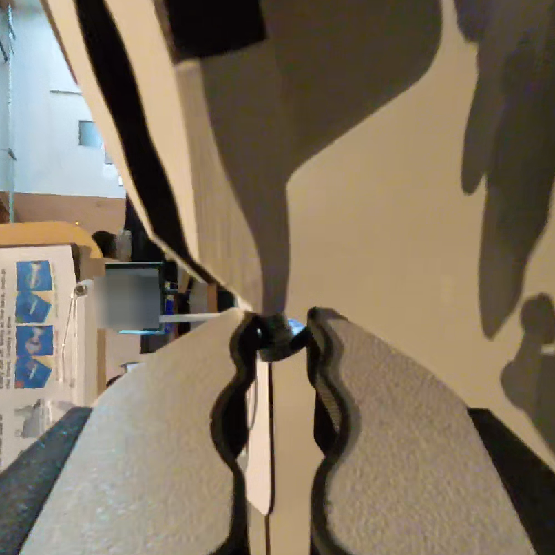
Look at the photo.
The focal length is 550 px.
### Find the depth of the small steel bolt seen at <279, 341>. [cm]
13.2

### Find the depth of the surface at <392, 191>. [cm]
23.5

### Find the depth of the surface at <527, 296>. [cm]
14.7

### Find the depth of the surface at <286, 80>. [cm]
10.1

### Find the depth of the surface at <368, 77>. [cm]
10.9

### Find the depth of the surface at <185, 153>. [cm]
9.6

### What is the Euclidean distance between the surface at <392, 191> and the small steel bolt seen at <279, 341>, in cm?
12.3

